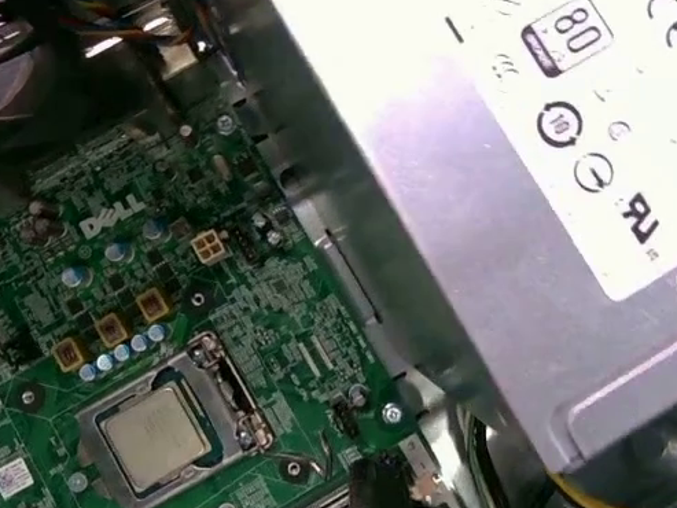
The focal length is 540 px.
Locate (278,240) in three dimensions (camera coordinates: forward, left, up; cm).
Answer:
(20.5, 2.3, 0.5)

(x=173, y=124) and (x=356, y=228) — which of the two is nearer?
(x=356, y=228)

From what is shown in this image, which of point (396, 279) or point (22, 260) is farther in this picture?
point (22, 260)

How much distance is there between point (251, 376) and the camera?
0.211 m

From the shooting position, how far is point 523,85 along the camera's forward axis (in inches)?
3.01

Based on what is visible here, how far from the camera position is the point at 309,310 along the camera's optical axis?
0.702 feet

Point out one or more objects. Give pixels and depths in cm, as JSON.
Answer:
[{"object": "silver power supply", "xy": [522, 131], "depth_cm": 7.6}, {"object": "cpu", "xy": [158, 434], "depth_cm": 20.3}]

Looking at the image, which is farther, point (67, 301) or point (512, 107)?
point (67, 301)

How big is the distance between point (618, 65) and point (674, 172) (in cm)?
1.7

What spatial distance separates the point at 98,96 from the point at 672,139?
5.71 inches

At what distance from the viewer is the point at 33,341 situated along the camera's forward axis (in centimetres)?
21.0

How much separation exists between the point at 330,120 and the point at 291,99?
0.033 meters

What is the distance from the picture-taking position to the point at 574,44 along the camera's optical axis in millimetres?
77

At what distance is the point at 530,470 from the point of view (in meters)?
0.219

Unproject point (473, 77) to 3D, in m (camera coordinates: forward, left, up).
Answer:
(0.077, -0.019, 0.025)

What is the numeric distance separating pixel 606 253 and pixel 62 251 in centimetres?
20.3

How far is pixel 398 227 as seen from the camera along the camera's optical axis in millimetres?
79

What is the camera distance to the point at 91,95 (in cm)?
15.5
